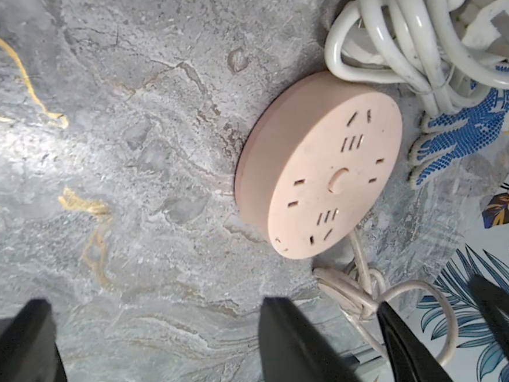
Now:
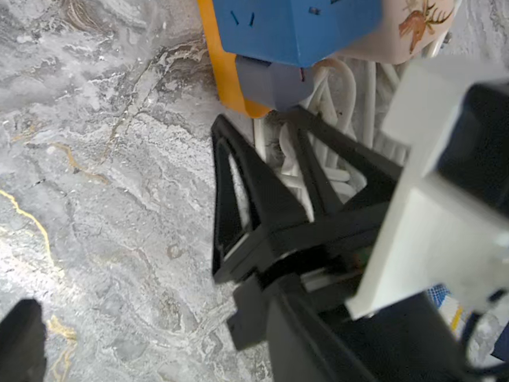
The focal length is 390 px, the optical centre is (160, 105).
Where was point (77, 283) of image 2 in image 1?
[95, 133]
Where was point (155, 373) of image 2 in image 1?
[220, 227]
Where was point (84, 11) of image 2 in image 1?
out of view
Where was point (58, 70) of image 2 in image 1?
out of view
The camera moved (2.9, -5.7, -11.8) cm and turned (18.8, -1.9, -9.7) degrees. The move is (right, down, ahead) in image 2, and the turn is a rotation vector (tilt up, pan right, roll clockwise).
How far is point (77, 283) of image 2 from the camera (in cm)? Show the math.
In image 1: (95, 133)
Lens distortion: small, but non-square pixels can throw off triangulation
Depth by eye ~ 26.4 cm
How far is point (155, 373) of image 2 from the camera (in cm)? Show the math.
In image 1: (220, 227)
Lens distortion: small, but non-square pixels can throw off triangulation
Depth by eye ~ 31.4 cm
